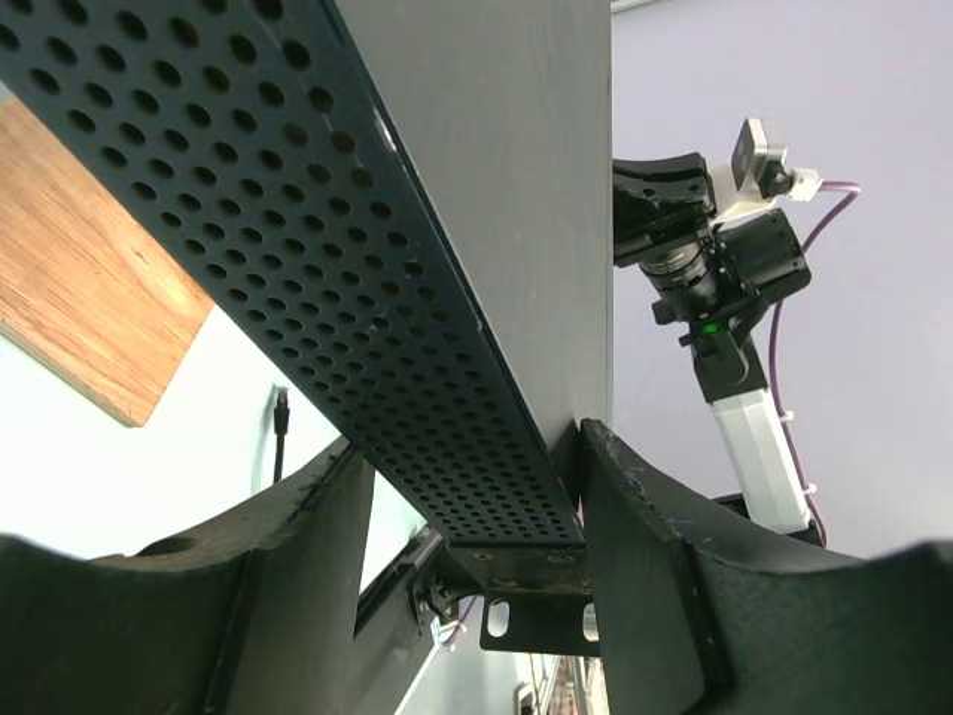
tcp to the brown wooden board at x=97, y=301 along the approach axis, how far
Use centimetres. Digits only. 16.2
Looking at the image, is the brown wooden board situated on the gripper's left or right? left
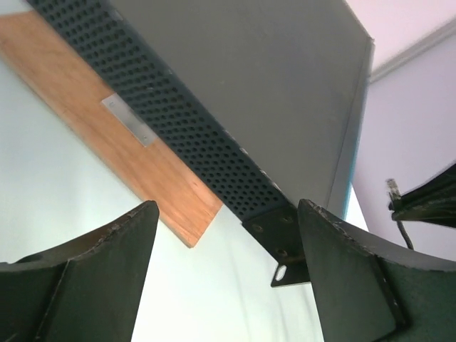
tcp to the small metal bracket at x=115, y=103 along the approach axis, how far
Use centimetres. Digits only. 29.4
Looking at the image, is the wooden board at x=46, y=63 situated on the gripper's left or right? left
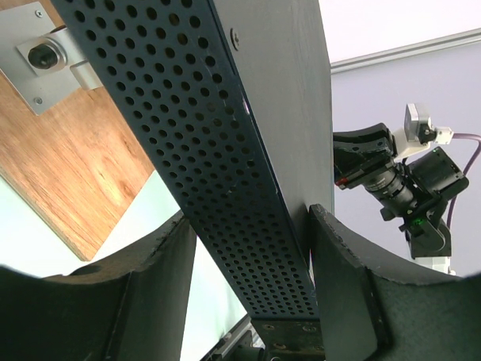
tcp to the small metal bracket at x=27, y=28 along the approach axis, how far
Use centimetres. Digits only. 25.5
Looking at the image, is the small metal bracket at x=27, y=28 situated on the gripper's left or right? left
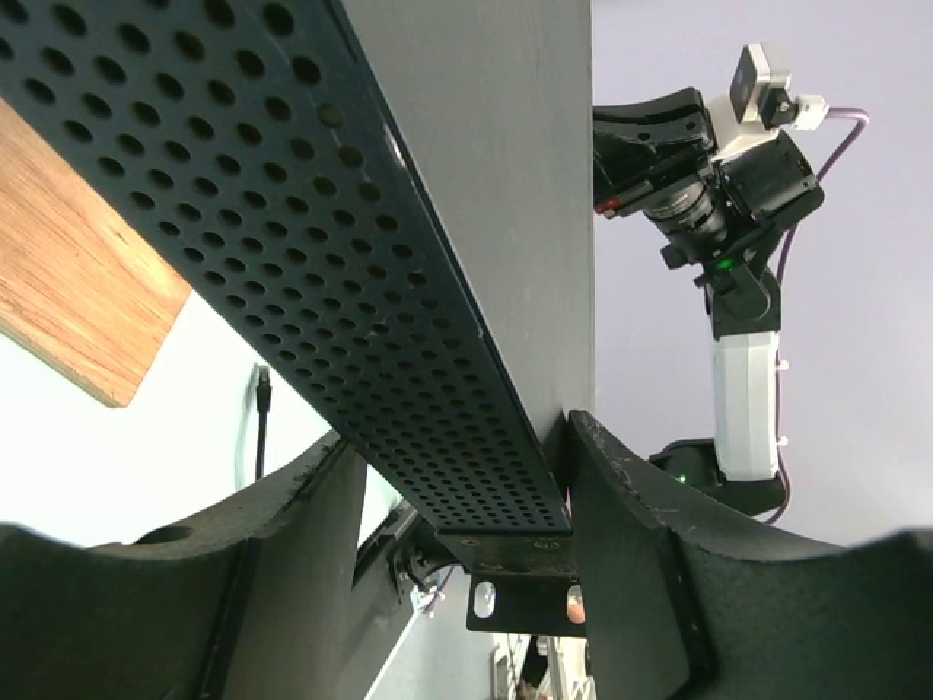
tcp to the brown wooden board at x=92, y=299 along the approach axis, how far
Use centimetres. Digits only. 15.9
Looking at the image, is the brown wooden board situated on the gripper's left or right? left
